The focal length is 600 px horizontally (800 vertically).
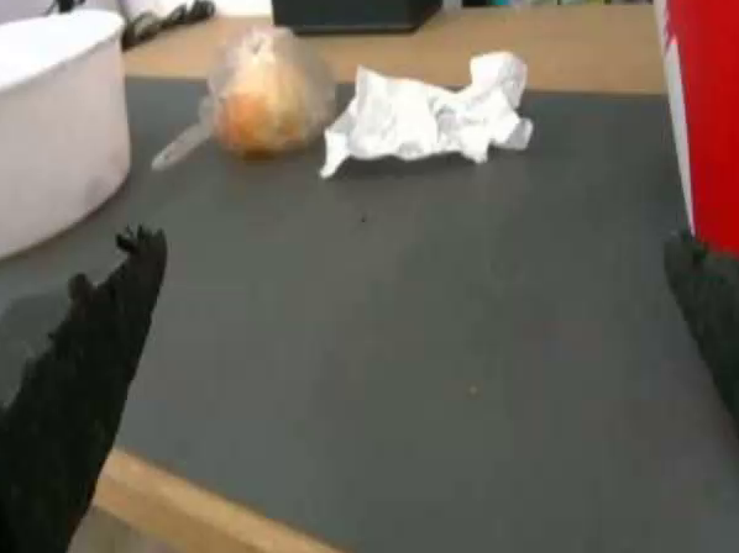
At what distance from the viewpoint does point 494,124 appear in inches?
17.35

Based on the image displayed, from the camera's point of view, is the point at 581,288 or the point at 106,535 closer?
the point at 581,288

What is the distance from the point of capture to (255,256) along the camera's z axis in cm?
37.6

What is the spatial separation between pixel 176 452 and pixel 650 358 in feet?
0.70

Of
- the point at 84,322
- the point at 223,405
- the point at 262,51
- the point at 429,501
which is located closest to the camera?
the point at 84,322

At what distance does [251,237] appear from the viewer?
39.4 centimetres

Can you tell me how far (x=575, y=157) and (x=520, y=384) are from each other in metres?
0.19

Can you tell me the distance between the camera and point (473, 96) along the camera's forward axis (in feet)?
1.50

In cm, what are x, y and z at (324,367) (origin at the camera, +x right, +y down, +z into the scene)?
(-2.2, 3.3, 29.4)

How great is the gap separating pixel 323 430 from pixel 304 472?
0.02m

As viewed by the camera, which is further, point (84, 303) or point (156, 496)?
point (156, 496)

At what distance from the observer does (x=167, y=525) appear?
0.26 metres

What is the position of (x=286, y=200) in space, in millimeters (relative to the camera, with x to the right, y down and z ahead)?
(-59, -41, 425)

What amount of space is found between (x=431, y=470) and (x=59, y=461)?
0.18 meters

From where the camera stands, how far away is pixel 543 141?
1.444 ft

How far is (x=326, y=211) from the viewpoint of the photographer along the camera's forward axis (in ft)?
1.33

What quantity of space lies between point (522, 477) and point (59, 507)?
18.5 centimetres

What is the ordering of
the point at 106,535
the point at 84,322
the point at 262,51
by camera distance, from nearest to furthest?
the point at 84,322, the point at 262,51, the point at 106,535

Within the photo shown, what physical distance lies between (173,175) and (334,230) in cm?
17.1

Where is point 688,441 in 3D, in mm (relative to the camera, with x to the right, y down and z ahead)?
(125, 48, 235)

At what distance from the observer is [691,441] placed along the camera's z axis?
0.23m

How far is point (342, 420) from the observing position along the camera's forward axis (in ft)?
0.88

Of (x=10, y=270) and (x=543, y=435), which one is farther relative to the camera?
(x=10, y=270)
